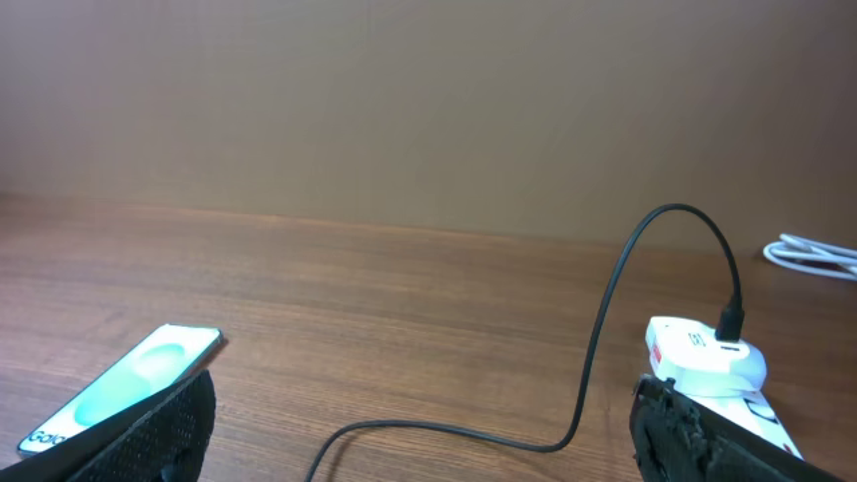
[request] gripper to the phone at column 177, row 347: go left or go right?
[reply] Left
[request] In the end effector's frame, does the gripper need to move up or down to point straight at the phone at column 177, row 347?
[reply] Down
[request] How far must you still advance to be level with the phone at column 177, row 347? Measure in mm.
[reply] 234 mm
